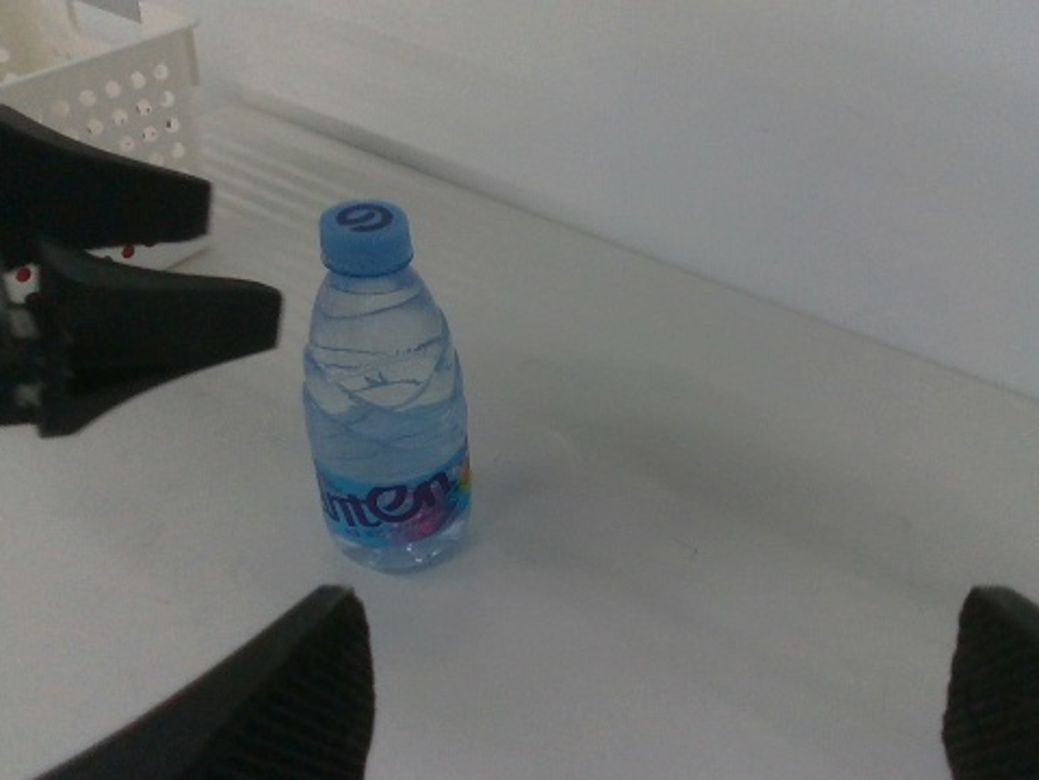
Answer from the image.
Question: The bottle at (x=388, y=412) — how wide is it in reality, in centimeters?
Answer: 6.2 centimeters.

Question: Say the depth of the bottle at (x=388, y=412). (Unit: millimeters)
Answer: 380 millimeters.

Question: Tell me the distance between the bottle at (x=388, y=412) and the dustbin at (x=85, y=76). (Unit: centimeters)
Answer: 27.7 centimeters.

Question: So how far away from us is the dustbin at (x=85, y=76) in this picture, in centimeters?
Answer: 50.3 centimeters.

